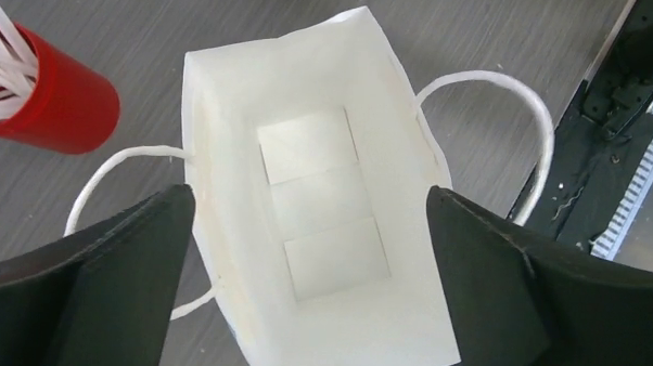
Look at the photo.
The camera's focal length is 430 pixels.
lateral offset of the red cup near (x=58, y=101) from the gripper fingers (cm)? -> About 24.2 centimetres to the left.
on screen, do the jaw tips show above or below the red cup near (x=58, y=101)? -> In the camera image, the jaw tips are below the red cup near (x=58, y=101).
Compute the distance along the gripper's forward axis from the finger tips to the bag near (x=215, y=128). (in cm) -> Still 12.3 centimetres.
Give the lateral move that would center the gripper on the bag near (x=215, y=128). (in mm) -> Close to 70 millimetres to the left.
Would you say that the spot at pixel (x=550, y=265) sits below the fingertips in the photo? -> Yes.
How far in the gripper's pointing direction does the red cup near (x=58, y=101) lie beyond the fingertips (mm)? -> 205 millimetres forward.
